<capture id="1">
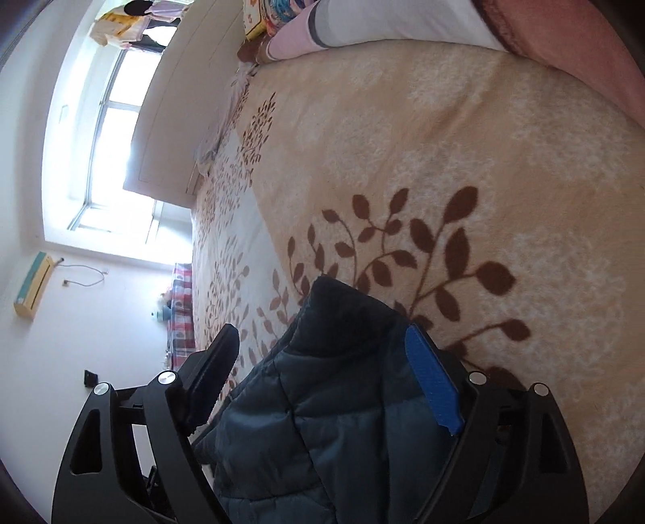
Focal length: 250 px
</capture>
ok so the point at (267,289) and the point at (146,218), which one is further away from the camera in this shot the point at (146,218)
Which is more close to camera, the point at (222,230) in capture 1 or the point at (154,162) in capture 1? That would be the point at (222,230) in capture 1.
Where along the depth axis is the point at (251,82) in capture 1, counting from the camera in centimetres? It's 92.5 cm away.
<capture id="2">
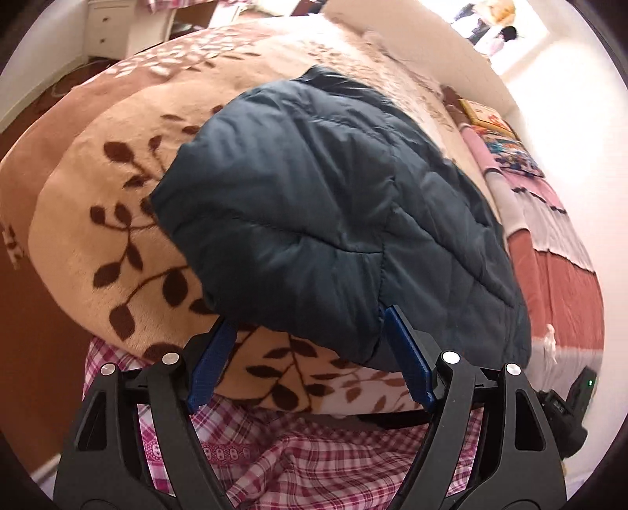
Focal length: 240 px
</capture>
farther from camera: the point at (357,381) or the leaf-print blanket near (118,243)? The point at (357,381) is the more distant one.
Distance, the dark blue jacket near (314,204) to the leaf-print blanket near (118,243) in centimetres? Best guess: 13.9 cm.
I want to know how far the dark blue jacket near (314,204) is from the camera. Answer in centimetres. Roughly 11.3 cm.
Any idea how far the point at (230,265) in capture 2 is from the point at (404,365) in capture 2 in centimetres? ~8.2 cm
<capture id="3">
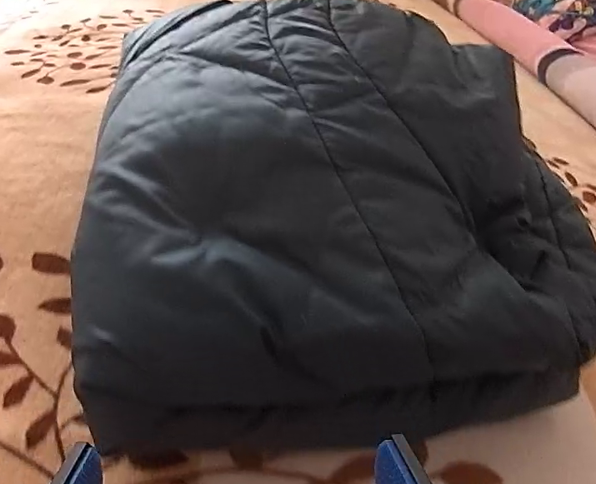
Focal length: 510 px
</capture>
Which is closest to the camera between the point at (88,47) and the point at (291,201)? The point at (291,201), I think.
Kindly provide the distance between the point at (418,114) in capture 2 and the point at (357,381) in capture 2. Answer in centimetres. Roughly 75.2 cm in a straight line.
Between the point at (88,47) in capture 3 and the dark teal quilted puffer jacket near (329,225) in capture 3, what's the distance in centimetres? The distance is about 55.8 cm.
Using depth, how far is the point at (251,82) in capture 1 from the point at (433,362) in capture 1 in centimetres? ~129.6 cm
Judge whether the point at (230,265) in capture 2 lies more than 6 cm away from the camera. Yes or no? Yes.
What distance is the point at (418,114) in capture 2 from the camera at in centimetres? Approximately 61.5 cm.
